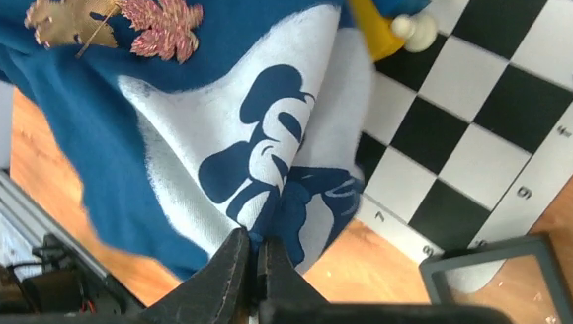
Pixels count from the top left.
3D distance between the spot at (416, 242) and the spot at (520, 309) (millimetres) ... 68
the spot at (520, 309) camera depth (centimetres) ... 23.9
